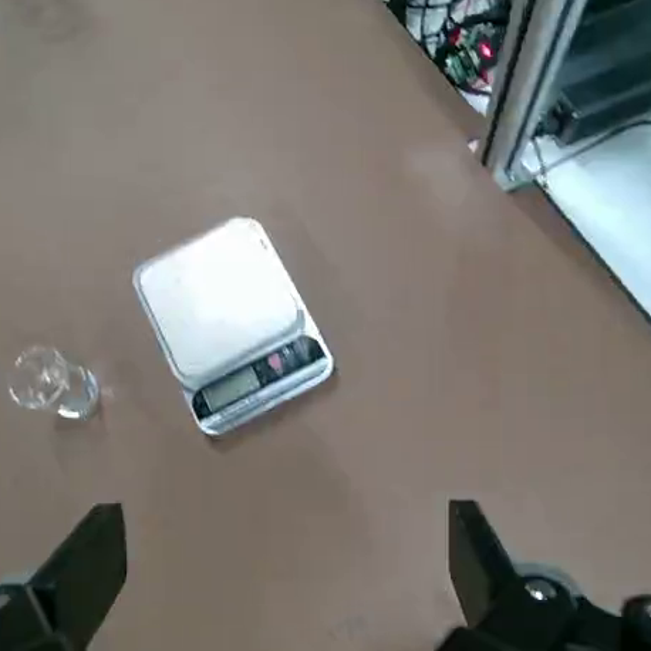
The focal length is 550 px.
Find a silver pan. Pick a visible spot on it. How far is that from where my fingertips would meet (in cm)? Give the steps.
Where the fingertips would meet: at (291, 504), depth: about 15.6 cm
Silver pan: at (230, 321), depth: about 55.4 cm
Ahead = object depth - fingertip depth = 55.4 - 15.6 = 39.8 cm
Right of the fingertips: about -8.3 cm
Down from the fingertips: about -4.5 cm
Straight-line distance = sqrt(ahead^2 + right^2 + down^2) = sqrt(39.8^2 + (-8.3)^2 + (-4.5)^2) = 40.9 cm
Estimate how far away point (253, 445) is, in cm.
54.3
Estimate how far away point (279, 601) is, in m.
0.490
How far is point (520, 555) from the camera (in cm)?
48.6
